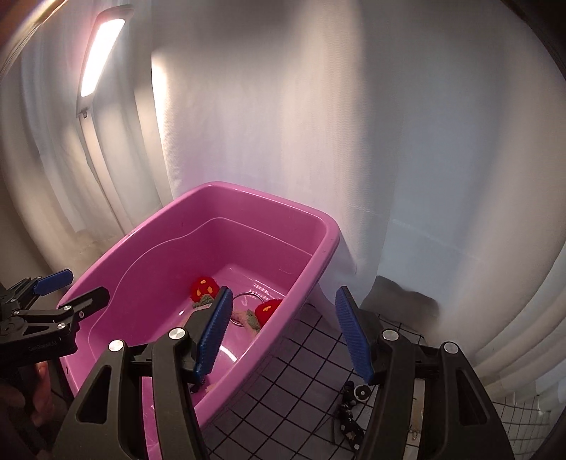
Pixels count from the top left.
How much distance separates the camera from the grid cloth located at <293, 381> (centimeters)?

27.9 cm

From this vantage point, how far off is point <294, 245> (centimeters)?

31.1 cm

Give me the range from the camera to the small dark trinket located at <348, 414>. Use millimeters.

221 mm

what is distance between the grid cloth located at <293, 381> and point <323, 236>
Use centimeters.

22.3 cm

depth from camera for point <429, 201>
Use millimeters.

212 mm

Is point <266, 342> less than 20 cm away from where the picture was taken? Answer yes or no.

Yes

